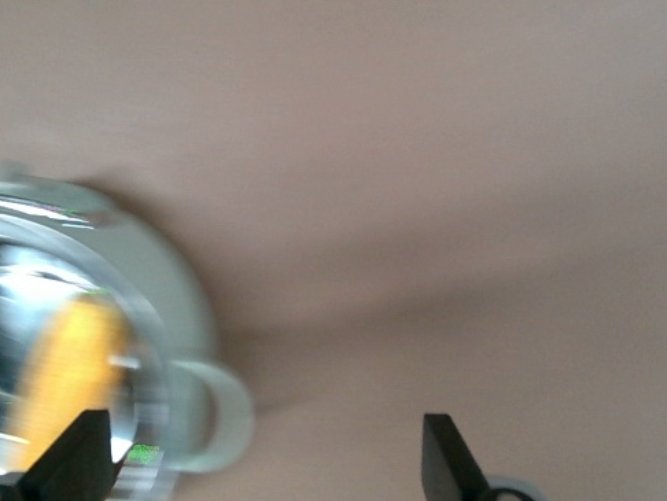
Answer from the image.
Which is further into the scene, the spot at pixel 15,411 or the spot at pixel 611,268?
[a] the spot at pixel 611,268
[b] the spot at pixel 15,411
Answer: a
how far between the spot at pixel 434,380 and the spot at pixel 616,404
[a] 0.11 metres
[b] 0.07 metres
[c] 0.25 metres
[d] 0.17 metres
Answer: d
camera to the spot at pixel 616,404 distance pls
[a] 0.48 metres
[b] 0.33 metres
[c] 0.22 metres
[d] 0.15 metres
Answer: a
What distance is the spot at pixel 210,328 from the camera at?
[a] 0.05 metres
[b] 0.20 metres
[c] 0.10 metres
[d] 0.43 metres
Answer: d
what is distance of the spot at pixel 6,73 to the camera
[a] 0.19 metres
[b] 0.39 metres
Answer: b
